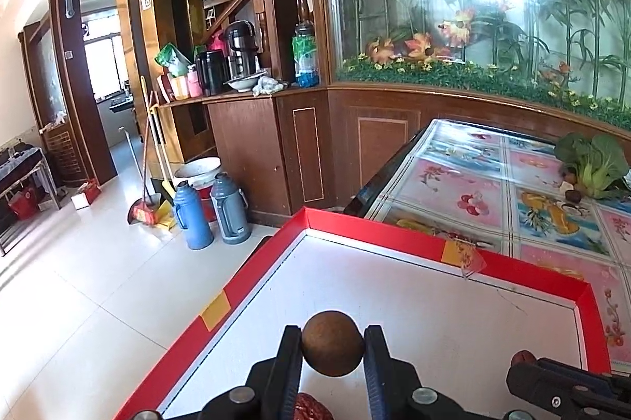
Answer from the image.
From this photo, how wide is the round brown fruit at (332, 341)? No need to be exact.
2 centimetres
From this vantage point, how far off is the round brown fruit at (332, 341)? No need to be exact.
10 centimetres
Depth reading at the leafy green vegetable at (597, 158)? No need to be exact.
32 centimetres
